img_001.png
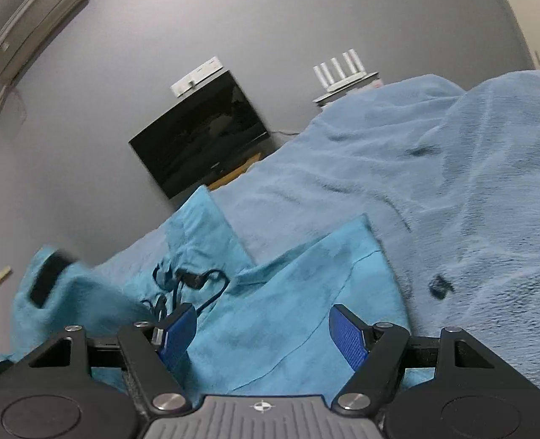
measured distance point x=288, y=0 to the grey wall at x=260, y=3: 0.19 m
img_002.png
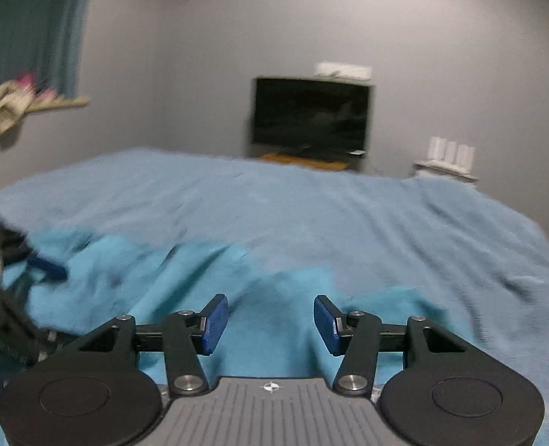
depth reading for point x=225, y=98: 2.06 m
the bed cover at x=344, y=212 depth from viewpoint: 0.56 m
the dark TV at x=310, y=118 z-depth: 1.75 m
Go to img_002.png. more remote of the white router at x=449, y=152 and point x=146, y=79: point x=146, y=79
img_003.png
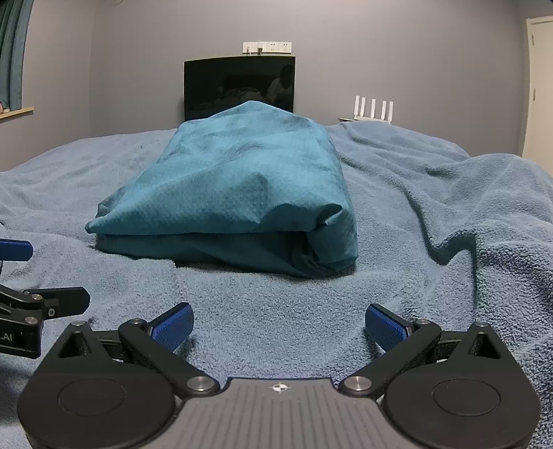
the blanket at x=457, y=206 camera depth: 0.31 m
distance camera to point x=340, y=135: 0.81 m
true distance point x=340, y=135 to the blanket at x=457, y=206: 0.57 m
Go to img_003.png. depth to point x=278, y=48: 1.69 m
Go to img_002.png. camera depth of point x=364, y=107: 1.62 m
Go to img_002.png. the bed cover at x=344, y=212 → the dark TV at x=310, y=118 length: 1.37 m
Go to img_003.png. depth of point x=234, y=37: 1.68 m
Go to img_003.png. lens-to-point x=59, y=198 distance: 0.30 m
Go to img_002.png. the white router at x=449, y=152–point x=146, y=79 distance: 2.62 m
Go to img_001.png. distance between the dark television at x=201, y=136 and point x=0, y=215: 1.80 m
